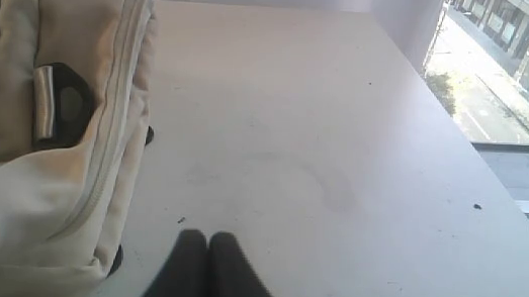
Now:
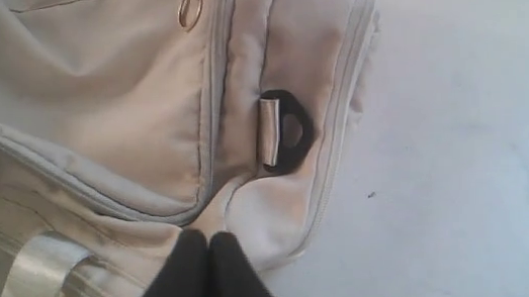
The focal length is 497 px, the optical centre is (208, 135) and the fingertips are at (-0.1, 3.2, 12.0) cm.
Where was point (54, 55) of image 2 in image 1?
out of view
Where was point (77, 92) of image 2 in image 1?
out of view
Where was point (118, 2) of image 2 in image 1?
out of view
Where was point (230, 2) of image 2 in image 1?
out of view
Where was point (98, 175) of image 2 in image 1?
out of view
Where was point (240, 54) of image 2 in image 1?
[7, 27]
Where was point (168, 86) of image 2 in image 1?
out of view
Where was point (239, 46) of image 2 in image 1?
[6, 20]
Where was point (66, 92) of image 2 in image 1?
out of view
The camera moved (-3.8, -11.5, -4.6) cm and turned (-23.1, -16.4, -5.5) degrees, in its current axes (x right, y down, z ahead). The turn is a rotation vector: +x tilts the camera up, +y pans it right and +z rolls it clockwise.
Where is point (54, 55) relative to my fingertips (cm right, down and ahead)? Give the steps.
In image 1: out of view, so can't triangulate
Estimated depth ≈ 33.5 cm
Right of the camera = (x - centre x) * depth / focal length = (54 - 208) * 33.5 / 497 = -10.4 cm
Down from the camera = (y - centre y) * depth / focal length = (55 - 135) * 33.5 / 497 = -5.4 cm
From the fingertips = (right, down, depth) - fingertips = (-10.4, -5.4, 33.5) - (-0.1, 3.2, 12.0) = (-10.3, -8.6, 21.5) cm
Would the fingertips close on that exact spot? no
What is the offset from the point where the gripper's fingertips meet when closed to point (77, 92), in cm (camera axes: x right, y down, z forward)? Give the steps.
In image 1: out of view, so can't triangulate
Estimated depth ≈ 33.0 cm
Right of the camera = (x - centre x) * depth / focal length = (77 - 208) * 33.0 / 497 = -8.7 cm
Down from the camera = (y - centre y) * depth / focal length = (92 - 135) * 33.0 / 497 = -2.9 cm
From the fingertips = (right, down, depth) - fingertips = (-8.7, -2.9, 33.0) - (-0.1, 3.2, 12.0) = (-8.6, -6.1, 21.0) cm
Would the fingertips close on that exact spot? no
